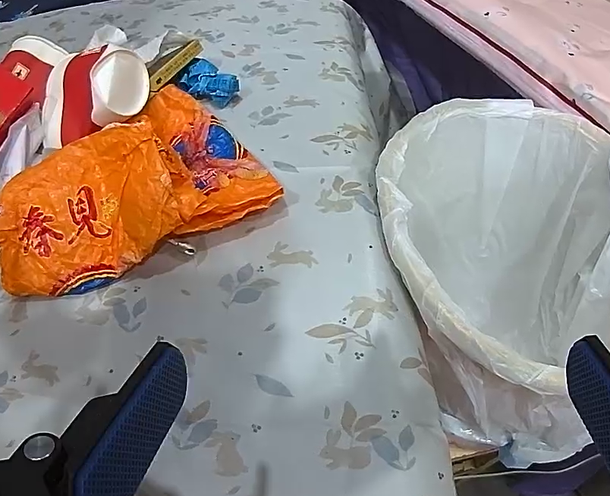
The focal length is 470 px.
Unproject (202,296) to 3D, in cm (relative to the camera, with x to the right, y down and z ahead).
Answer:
(-5.9, 2.8, 26.6)

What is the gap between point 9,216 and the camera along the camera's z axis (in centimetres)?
25.4

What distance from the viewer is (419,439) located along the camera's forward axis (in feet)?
0.697

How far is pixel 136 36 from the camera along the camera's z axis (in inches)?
18.08

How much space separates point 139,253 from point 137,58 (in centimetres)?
14.9

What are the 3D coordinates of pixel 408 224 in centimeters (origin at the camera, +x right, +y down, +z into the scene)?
(6.4, -1.4, 28.7)

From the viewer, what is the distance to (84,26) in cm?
49.2

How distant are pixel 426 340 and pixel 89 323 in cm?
19.5

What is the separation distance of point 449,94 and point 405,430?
2.055 ft

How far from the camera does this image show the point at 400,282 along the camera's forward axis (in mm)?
272

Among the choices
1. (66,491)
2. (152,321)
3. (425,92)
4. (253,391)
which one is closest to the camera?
(66,491)

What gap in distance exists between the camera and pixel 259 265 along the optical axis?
0.277m

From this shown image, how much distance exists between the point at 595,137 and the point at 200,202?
12.36 inches

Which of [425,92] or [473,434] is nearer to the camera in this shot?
[473,434]

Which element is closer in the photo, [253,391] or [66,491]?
[66,491]

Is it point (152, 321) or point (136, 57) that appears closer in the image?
point (152, 321)

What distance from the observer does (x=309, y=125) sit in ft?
1.170

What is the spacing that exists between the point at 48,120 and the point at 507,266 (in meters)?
0.457

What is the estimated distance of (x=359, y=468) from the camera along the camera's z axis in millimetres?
205

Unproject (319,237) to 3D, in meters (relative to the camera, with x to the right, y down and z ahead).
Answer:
(0.009, -0.006, 0.288)

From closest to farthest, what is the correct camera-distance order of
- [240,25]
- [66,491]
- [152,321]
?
[66,491] < [152,321] < [240,25]

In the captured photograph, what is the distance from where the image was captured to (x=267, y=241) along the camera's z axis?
0.946 ft

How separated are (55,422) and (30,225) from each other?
117mm
